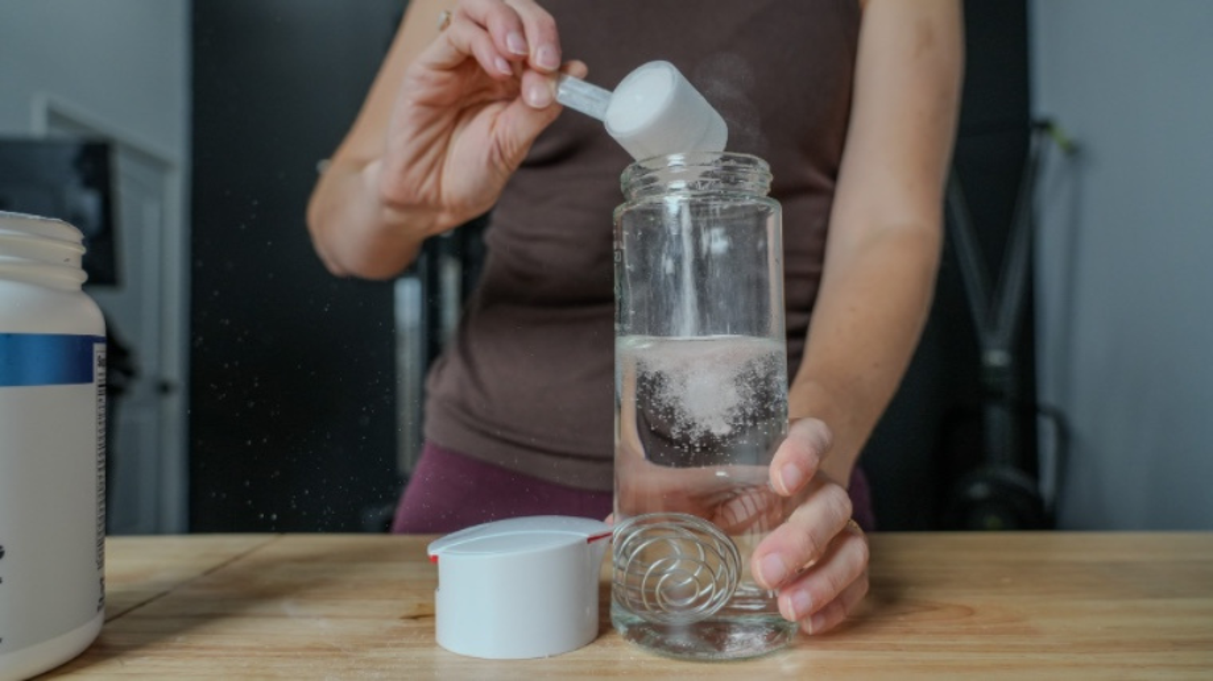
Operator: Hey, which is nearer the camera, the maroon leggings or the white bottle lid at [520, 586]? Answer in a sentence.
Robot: The white bottle lid is nearer.
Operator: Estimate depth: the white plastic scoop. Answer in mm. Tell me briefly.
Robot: Approximately 458 mm.
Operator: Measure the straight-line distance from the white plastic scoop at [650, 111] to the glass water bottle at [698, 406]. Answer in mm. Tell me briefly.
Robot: About 127 mm, straight-line.
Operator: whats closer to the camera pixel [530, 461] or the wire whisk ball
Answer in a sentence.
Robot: The wire whisk ball is nearer the lens.
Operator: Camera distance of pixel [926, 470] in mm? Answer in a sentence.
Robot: The camera is 920 mm from pixel [926, 470].
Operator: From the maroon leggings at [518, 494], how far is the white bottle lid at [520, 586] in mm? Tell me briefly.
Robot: Close to 244 mm.
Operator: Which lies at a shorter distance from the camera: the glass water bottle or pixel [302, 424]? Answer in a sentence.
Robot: The nearer one is the glass water bottle.
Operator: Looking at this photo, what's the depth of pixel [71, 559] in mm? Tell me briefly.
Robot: Maybe 411 mm.
